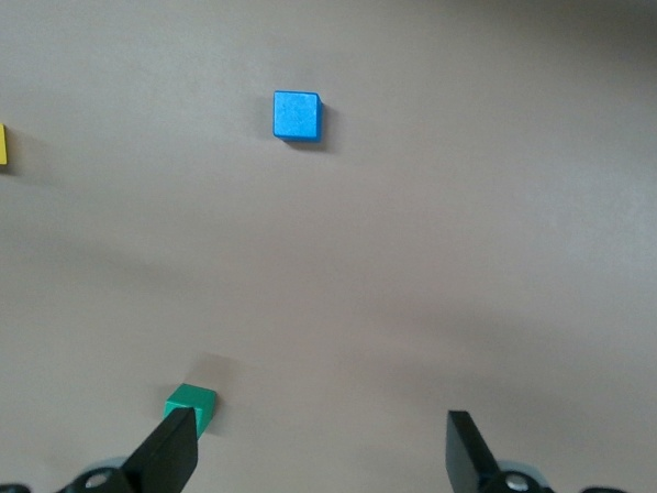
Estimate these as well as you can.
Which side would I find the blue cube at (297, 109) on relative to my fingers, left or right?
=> From what I can see, left.
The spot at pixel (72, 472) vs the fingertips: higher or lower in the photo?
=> In the photo, the spot at pixel (72, 472) appears lower than the fingertips.
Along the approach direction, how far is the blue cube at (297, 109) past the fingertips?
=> About 328 mm along the axis.
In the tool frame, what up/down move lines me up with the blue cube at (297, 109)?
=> The gripper should go 195 mm up.
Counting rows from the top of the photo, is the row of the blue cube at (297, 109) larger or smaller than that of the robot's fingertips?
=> The row number is smaller for the blue cube at (297, 109).
